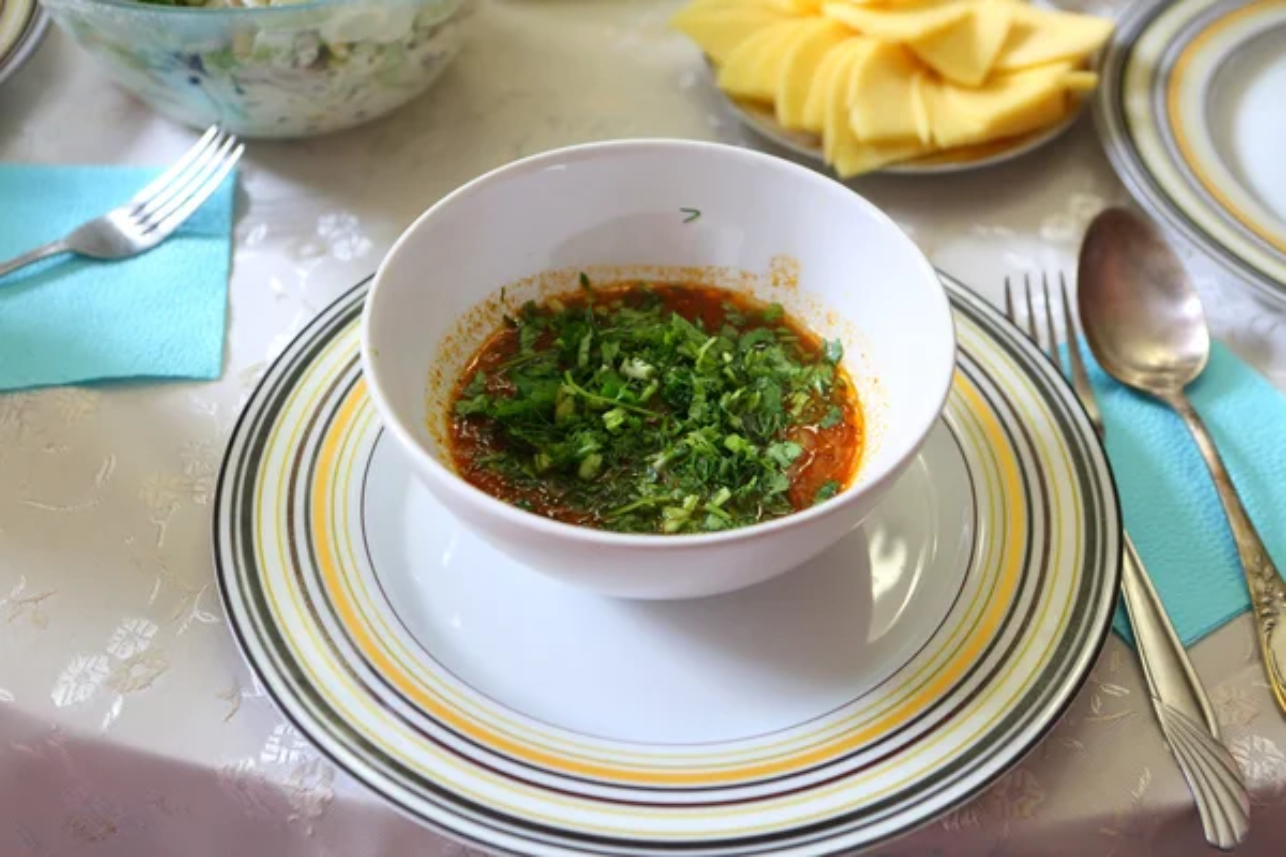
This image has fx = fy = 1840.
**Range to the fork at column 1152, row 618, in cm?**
47.2

